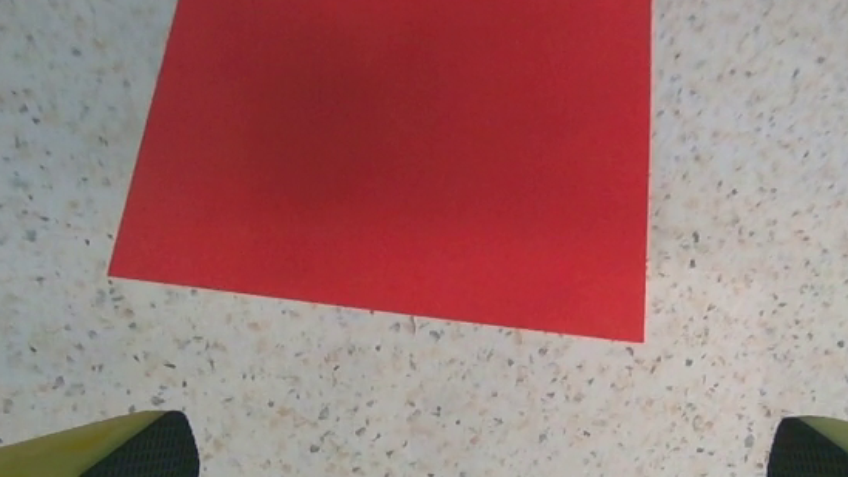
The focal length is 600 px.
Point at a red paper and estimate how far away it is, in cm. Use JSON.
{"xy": [402, 108], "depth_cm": 23.8}
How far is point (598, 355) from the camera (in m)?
0.232
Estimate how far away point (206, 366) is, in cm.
20.2
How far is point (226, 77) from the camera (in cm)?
22.6
